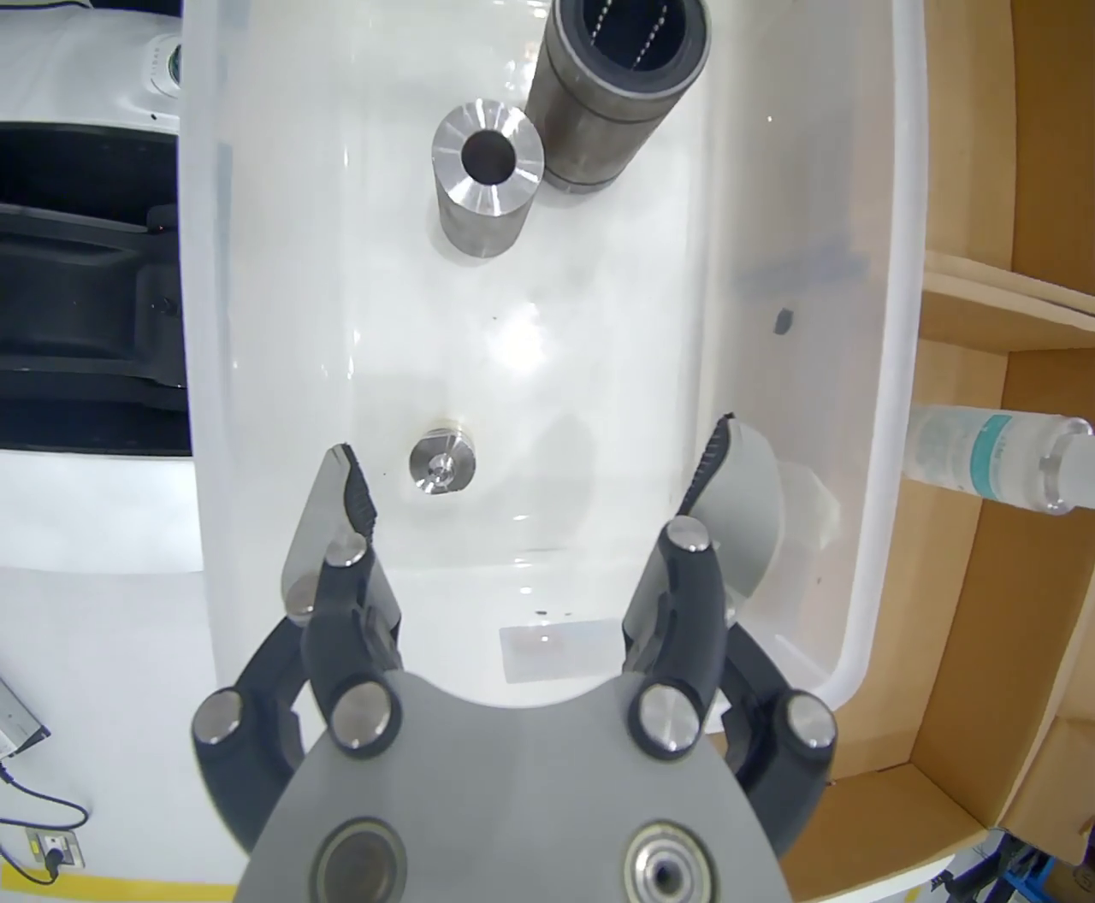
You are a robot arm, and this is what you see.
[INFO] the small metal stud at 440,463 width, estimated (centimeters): 2.6
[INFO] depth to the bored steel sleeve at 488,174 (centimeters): 14.2
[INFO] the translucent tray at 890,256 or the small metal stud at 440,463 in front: translucent tray
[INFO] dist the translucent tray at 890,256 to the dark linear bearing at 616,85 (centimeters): 9.6
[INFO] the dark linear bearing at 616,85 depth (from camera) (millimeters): 120
